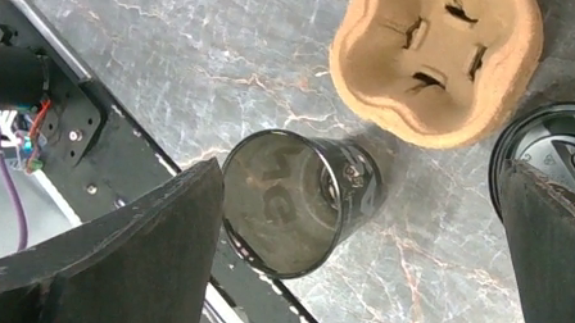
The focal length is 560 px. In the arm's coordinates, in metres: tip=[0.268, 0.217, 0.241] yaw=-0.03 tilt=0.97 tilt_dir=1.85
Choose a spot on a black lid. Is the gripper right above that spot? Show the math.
Black lid: pixel (570, 139)
Where the gripper would land: (506, 141)
Error right in the image ~ 0.038 m
Error up in the image ~ 0.002 m
Image right, in the arm's axes = (cos(yaw), sin(yaw)) = (cos(-0.03), sin(-0.03)) = (1.000, -0.030)
Image up, in the arm's axes = (-sin(yaw), cos(yaw)) = (0.030, 1.000)
Move = error right * image right + error up * image up = 0.038 * (1.000, -0.030) + 0.002 * (0.030, 1.000) = (0.038, 0.001) m
Goal = tip + move = (0.268, 0.217) + (0.038, 0.001) = (0.306, 0.218) m
Length of the move = sqrt(0.038**2 + 0.001**2) = 0.038 m
Lined up (within 0.02 m)? 0.038 >= 0.02, so no
